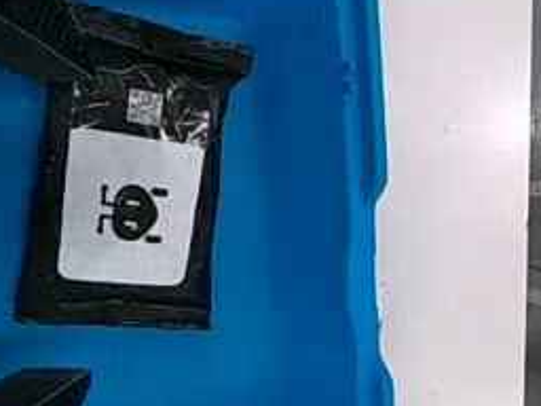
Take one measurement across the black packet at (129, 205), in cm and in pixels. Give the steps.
Actual size ≈ 13.5 cm
Opposite edges: (111, 325), (158, 26)
Apparent size = sqrt((158 - 111)^2 + (325 - 26)^2) = 303 px
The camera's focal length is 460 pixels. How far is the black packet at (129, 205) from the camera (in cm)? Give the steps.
Depth = focal length * actual size / apparent size = 460 * 13.5 / 303 = 20.5 cm
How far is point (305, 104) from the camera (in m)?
0.213
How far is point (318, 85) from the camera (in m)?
0.204
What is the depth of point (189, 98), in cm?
20.6
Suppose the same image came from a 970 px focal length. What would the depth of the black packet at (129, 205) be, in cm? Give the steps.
Depth = focal length * actual size / apparent size = 970 * 13.5 / 303 = 43.2 cm
